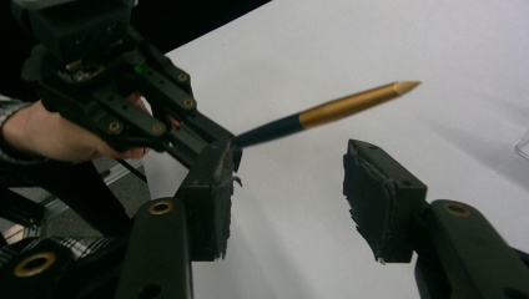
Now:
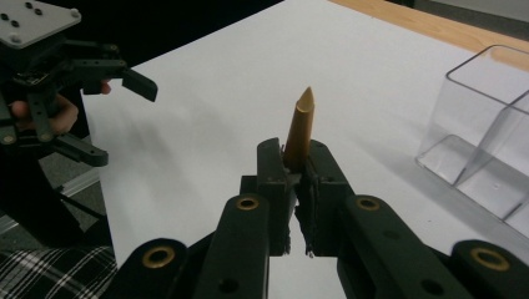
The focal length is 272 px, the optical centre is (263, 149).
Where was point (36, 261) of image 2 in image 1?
[84, 249]
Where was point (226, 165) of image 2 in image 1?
[276, 153]
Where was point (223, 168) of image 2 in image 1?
[273, 157]
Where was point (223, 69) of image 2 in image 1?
[268, 48]
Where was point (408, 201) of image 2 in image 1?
[511, 201]
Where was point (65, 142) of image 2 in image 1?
moved
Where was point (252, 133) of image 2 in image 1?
hidden
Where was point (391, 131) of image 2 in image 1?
[478, 114]
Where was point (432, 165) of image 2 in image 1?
out of view
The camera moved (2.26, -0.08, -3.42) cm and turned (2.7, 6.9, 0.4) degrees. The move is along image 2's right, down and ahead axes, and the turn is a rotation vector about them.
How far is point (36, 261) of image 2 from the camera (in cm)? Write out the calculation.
Same point in image 1: (84, 249)
Lens distortion: small
Corrected for the turn = (84, 249) rotated by (-2.7, -6.9, -0.4) degrees = (29, 276)
Parallax in y = 276 − 261 = 15 px
Pixels from centre = 276 − 149 = 127 px
Depth = (focal length × move down − pixels from centre × move ahead) ÷ parallax = (272 × (-0.08) − 127 × (-3.42)) ÷ 15 = (-21.76 − (-434.34)) ÷ 15 = 412.58 ÷ 15 = 27.5 cm
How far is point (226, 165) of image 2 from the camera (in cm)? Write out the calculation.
Same point in image 1: (276, 153)
Lens distortion: small
Corrected for the turn = (276, 153) rotated by (-2.7, -6.9, -0.4) degrees = (243, 166)
Parallax in x = 243 − 226 = 17 px
Pixels from centre = 243 − 263 = -20 px
Depth = (focal length × move right − pixels from centre × move ahead) ÷ parallax = (272 × 2.26 − (-20) × (-3.42)) ÷ 17 = (614.72 − 68.4) ÷ 17 = 546.32 ÷ 17 = 32.1 cm
